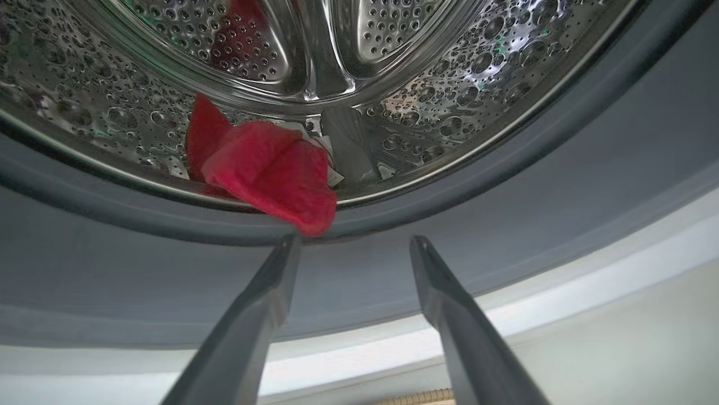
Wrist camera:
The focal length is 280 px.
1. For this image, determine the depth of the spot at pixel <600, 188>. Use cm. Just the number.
10.4
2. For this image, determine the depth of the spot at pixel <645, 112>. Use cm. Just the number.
9.5
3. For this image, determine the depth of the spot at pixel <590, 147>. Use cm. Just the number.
11.0
